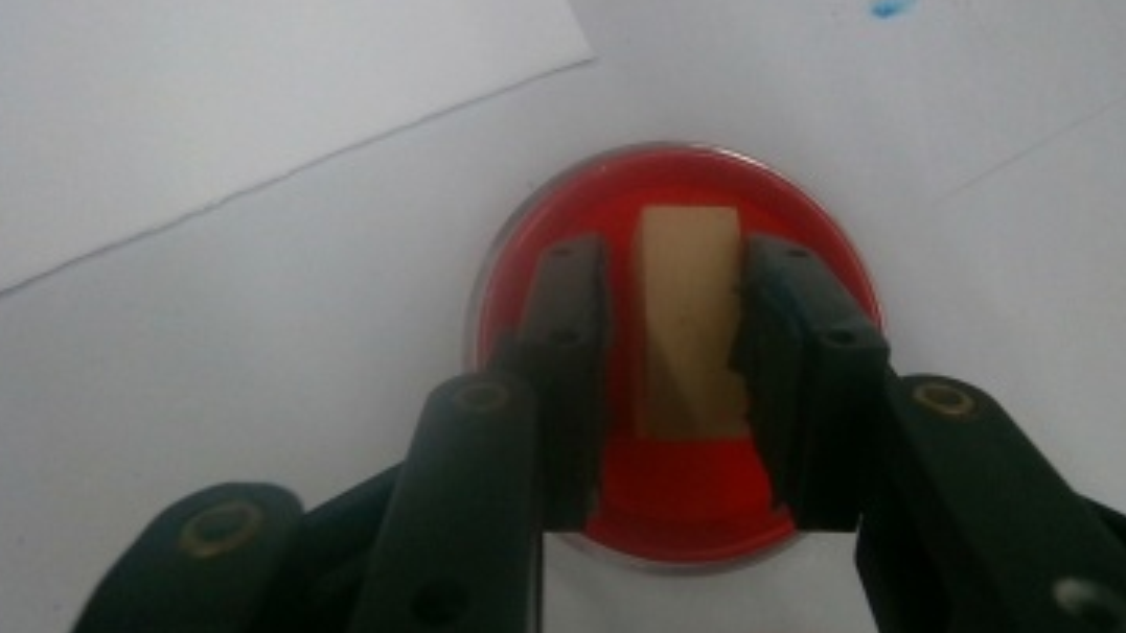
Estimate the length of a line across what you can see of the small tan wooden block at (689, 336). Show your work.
Actual size ≈ 3.3 cm
Edges: (687, 207), (692, 436)
Size in pixels = √((692 - 687)² + (436 - 207)²) = 229 px
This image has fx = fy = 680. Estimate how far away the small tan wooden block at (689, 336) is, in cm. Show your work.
Depth = focal length · actual size / size in pixels = 680 · 3.3 / 229 = 9.8 cm
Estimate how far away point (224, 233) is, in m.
0.13
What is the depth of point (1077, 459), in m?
0.15
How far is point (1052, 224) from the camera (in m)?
0.16
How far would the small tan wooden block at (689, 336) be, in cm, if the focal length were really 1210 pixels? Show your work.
Depth = focal length · actual size / size in pixels = 1210 · 3.3 / 229 = 17.4 cm
